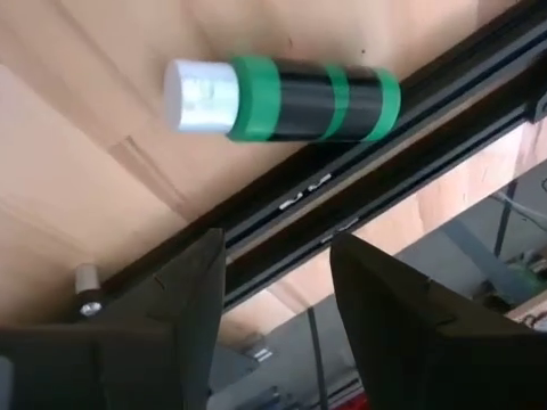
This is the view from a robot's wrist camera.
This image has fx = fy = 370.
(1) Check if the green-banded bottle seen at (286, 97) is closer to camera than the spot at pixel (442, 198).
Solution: Yes.
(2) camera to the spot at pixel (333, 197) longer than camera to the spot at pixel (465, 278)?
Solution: No.
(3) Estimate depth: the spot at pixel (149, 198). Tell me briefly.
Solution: Somewhere near 18.1 cm.
